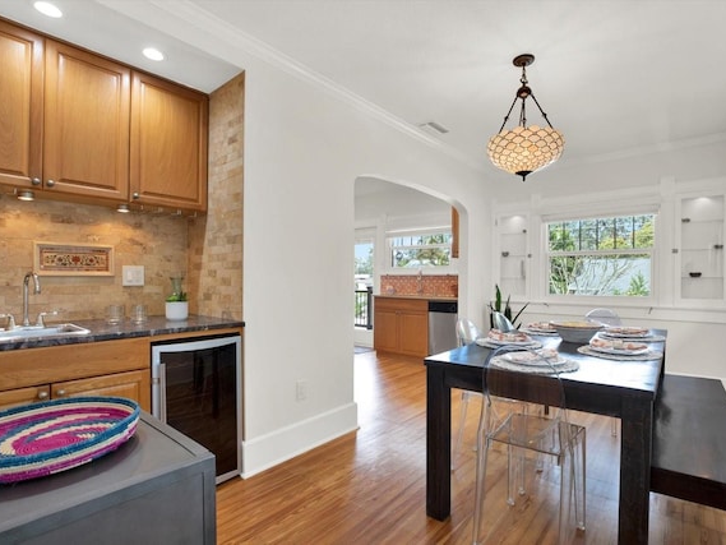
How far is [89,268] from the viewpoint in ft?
8.13

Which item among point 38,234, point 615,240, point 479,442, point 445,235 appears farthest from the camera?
point 445,235

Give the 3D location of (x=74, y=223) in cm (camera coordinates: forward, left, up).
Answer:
(244, 168, 28)

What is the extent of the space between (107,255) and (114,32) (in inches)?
48.8

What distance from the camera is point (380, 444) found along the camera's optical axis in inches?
111

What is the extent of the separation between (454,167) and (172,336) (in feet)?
11.2

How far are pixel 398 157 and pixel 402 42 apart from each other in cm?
129

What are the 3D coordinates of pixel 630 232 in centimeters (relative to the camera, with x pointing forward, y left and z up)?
(442, -296, 44)

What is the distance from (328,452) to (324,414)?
27 cm

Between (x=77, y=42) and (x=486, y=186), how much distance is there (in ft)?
14.2

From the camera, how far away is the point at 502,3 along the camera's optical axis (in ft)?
6.78

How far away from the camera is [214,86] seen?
8.71ft

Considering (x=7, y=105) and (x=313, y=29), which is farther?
(x=313, y=29)

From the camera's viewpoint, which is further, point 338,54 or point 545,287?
point 545,287

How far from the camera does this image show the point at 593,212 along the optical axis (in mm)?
4597

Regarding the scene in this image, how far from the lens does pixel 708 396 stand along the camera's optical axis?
2.10m

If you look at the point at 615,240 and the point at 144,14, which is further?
the point at 615,240

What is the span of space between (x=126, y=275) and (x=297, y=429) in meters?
1.47

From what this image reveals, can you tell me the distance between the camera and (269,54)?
100 inches

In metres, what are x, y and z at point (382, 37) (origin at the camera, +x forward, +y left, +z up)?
(2.38, -0.11, 1.37)

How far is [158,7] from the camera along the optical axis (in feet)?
6.83

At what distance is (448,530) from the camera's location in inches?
73.9

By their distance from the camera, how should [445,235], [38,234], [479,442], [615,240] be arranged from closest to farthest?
[479,442] < [38,234] < [615,240] < [445,235]
